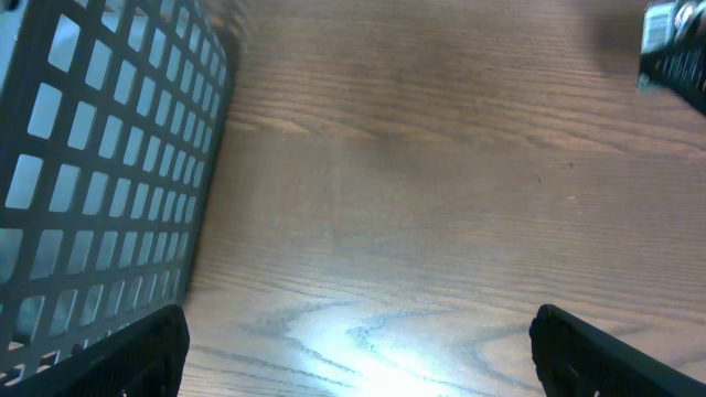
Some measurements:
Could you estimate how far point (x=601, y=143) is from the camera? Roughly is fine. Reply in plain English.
In this image, the depth of point (x=601, y=143) is roughly 0.39 metres.
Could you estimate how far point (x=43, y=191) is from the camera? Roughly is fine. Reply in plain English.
In this image, the depth of point (x=43, y=191) is roughly 0.18 metres.
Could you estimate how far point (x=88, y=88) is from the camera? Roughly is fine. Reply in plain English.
In this image, the depth of point (x=88, y=88) is roughly 0.19 metres.
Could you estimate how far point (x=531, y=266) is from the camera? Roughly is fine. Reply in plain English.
In this image, the depth of point (x=531, y=266) is roughly 0.38 metres.
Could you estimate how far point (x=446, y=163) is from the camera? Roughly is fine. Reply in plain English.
In this image, the depth of point (x=446, y=163) is roughly 0.39 metres.
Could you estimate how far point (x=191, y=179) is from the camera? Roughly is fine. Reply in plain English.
In this image, the depth of point (x=191, y=179) is roughly 0.34 metres.
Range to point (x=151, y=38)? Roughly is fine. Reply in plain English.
The camera depth at point (x=151, y=38) is 0.24 metres.
